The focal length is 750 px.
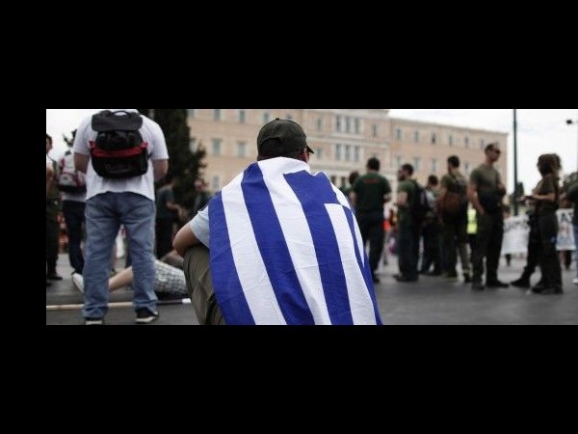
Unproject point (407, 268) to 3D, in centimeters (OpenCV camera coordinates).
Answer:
(184, 80, 1173)

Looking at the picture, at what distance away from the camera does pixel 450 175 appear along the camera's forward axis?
37.0 ft

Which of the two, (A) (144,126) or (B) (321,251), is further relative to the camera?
(A) (144,126)

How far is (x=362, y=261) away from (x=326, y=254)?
197 mm

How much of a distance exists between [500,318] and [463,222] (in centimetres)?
466

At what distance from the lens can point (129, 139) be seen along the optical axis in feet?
18.2

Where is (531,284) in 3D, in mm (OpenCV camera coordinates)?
(3657, 1011, 11275)

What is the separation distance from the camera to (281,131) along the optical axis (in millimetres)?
2909

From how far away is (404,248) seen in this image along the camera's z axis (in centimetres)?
1181

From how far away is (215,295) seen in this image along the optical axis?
2.72 metres

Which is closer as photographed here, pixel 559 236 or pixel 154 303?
pixel 154 303

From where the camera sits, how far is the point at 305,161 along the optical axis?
2978 mm

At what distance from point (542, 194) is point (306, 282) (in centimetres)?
765

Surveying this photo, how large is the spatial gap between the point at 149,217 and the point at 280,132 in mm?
3162

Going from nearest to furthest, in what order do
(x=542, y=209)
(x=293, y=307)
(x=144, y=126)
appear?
1. (x=293, y=307)
2. (x=144, y=126)
3. (x=542, y=209)

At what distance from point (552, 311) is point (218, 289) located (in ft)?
18.9

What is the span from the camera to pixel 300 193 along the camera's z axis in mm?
2738

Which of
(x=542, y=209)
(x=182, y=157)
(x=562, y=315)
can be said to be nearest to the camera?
(x=562, y=315)

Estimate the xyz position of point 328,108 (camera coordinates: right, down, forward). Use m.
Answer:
(0.17, -0.46, 3.23)

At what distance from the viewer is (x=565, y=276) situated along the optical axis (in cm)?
1314

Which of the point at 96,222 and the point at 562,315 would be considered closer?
the point at 96,222

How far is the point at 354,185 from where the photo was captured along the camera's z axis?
11.4 m

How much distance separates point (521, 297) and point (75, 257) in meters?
5.50
